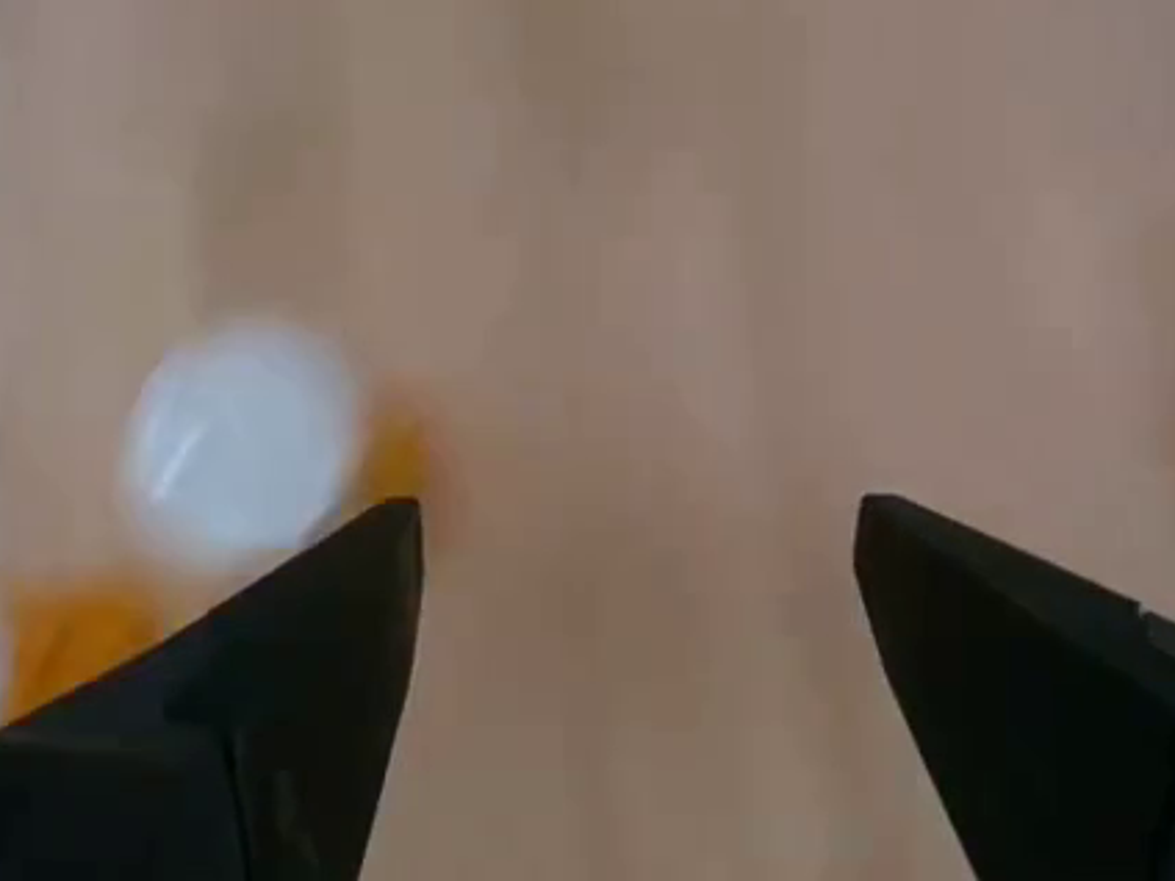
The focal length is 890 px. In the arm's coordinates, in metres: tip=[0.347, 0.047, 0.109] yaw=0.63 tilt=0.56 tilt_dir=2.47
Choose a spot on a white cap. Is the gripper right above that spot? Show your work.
White cap: pixel (245, 441)
Where the gripper would land: (677, 533)
Gap right in the picture ≈ -0.081 m
Gap up in the picture ≈ 0.016 m
Picture right, in the arm's axes = (cos(yaw), sin(yaw)) = (cos(0.63), sin(0.63)) = (0.808, 0.589)
Picture up, in the arm's axes = (-sin(yaw), cos(yaw)) = (-0.589, 0.808)
Move = gap right · picture right + gap up · picture up = -0.081 · (0.808, 0.589) + 0.016 · (-0.589, 0.808) = (-0.075, -0.035) m
Target = tip + move = (0.347, 0.047) + (-0.075, -0.035) = (0.272, 0.012) m
Length of the move = √((-0.075)² + (-0.035)²) = 0.083 m
Lined up (within 0.02 m)? 0.083 ≥ 0.02, so no
